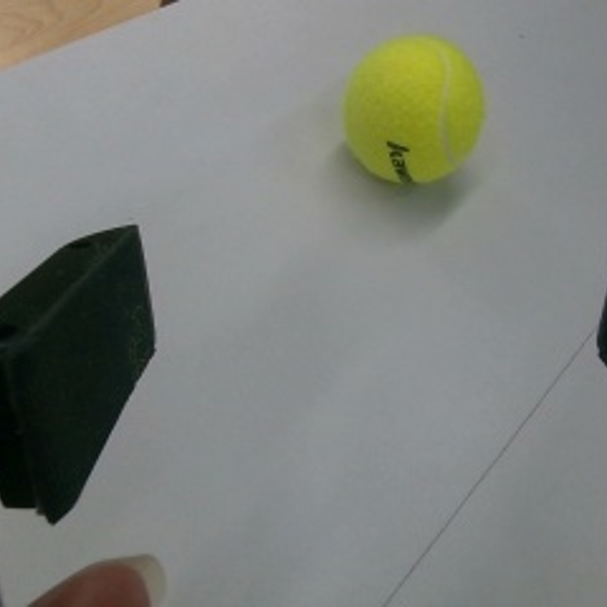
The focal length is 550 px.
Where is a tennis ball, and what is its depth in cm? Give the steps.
Position in the image: (413, 94)
Edges: (414, 36), (414, 180)
Span in the image = 180 - 36 = 144 px
Real span ≈ 6.1 cm
Depth = focal length · real span / span in the image = 550 · 6.1 / 144 = 23.3 cm
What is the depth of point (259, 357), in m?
0.217
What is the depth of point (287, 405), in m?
0.208
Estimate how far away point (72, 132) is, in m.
0.264
